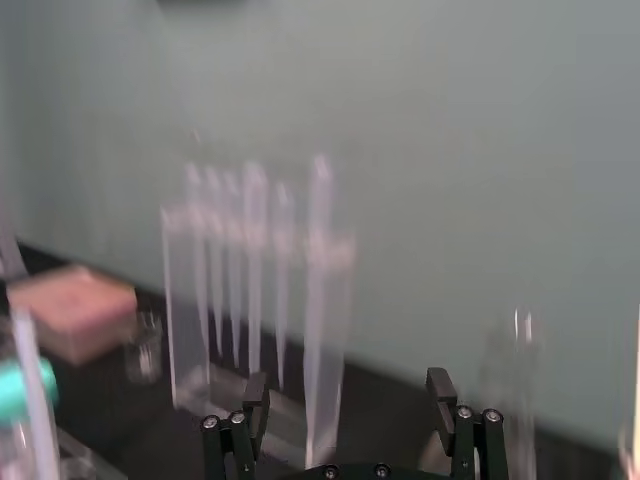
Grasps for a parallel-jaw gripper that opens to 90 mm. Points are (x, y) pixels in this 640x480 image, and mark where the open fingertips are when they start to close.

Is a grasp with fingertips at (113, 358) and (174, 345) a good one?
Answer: Yes

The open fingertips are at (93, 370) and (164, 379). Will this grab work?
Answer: No

